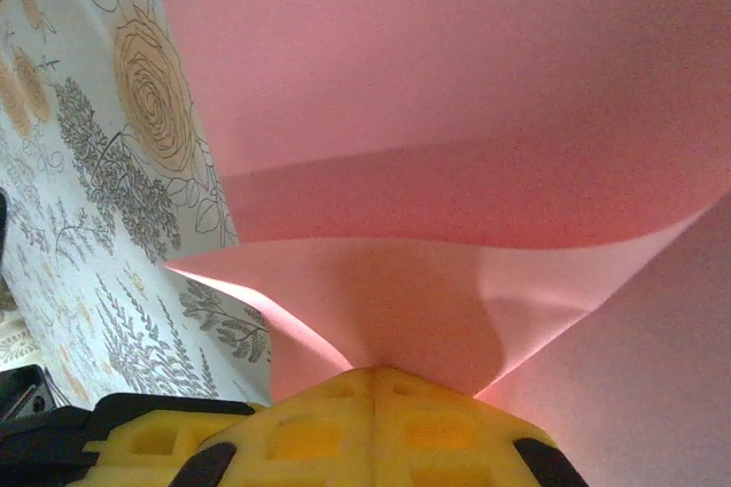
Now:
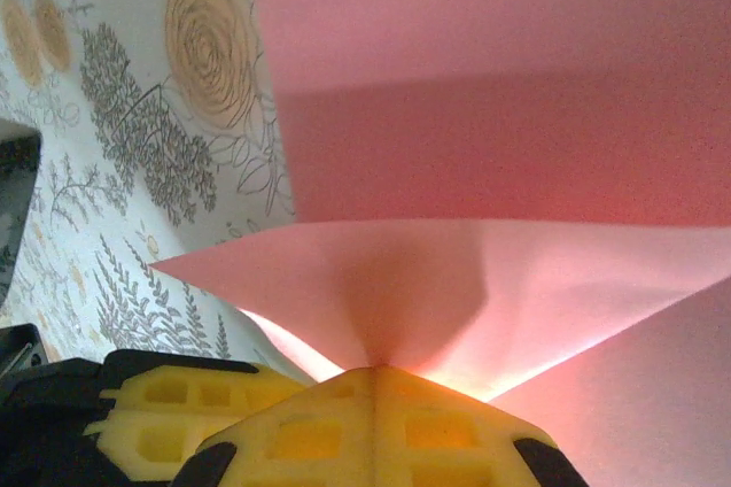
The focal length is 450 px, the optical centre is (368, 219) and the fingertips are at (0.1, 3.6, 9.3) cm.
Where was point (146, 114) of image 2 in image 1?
[114, 160]
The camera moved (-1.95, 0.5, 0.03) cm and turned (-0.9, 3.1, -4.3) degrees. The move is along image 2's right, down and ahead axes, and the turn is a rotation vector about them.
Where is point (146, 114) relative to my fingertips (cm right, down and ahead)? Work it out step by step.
Same point in image 1: (114, 160)
Lens distortion: small
Without the rotation = (114, 160) rotated by (0.9, -3.1, 4.3) degrees = (86, 130)
Parallax in x = 86 - 146 = -60 px
Pixels from centre = 86 - 368 = -282 px
Depth = (focal length * move right - pixels from centre * move ahead) / parallax = (450 * (-1.95) - (-282) * 0.03) / (-60) = (-877.5 - (-8.46)) / (-60) = -869.04 / (-60) = 14.5 cm
Right of the camera = (x - centre x) * depth / focal length = (146 - 368) * 14.5 / 450 = -7.2 cm
Down from the camera = (y - centre y) * depth / focal length = (114 - 219) * 14.5 / 450 = -3.4 cm
Offset = (right, down, depth) - fingertips = (-7.2, -3.4, 14.5) - (0.1, 3.6, 9.3) = (-7.3, -7.0, 5.2) cm
Between the fingers? no
